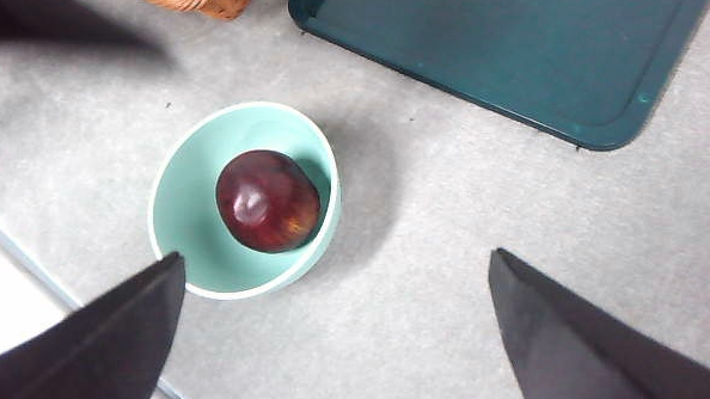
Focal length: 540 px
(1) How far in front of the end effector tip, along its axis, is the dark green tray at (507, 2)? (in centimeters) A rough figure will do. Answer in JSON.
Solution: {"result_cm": 28}
